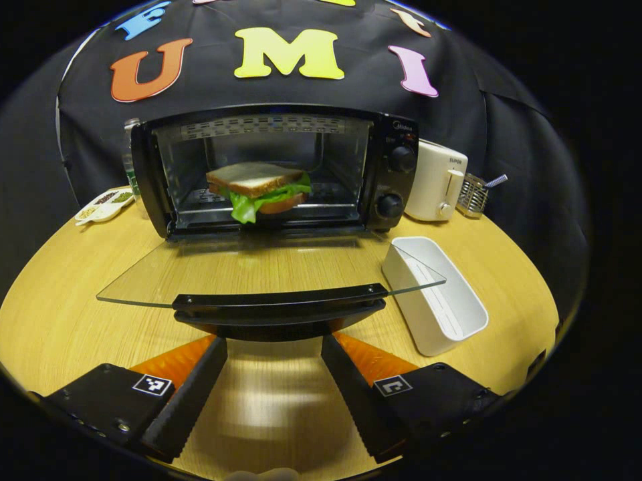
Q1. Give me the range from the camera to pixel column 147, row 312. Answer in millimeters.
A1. 158

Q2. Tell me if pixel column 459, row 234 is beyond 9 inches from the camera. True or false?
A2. true

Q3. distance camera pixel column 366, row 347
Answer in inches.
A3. 4.6

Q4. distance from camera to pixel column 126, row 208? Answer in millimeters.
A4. 321

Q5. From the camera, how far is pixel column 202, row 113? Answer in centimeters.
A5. 15.2

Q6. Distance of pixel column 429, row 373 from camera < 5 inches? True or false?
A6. true

